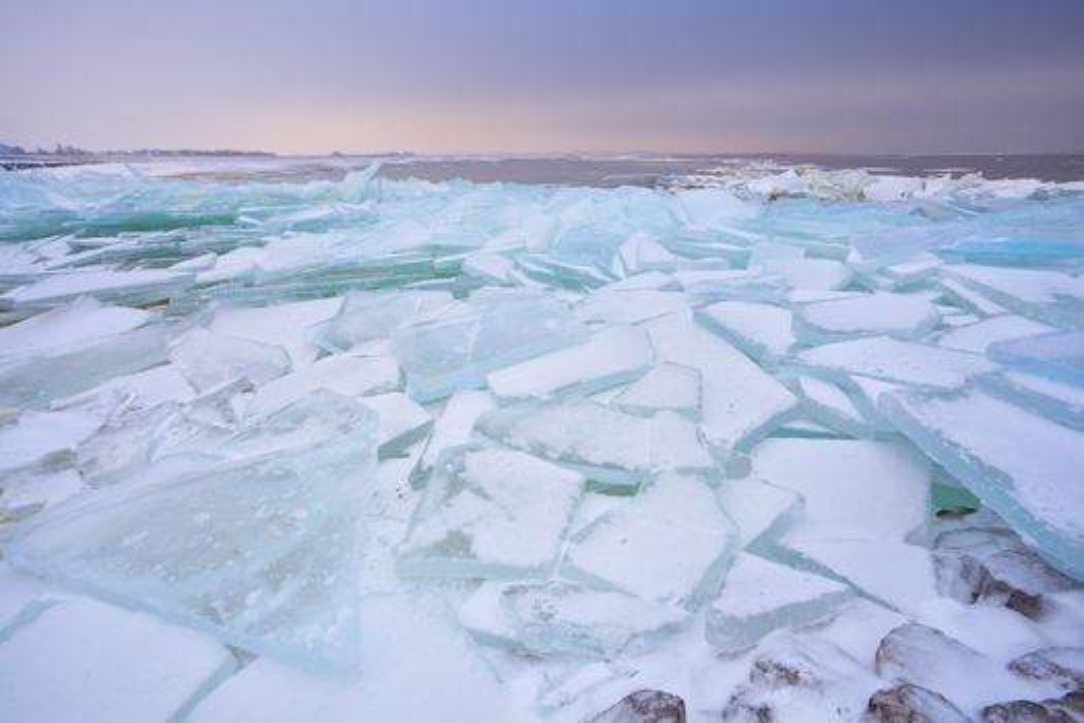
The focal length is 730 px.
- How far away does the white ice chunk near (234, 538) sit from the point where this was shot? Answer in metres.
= 1.66
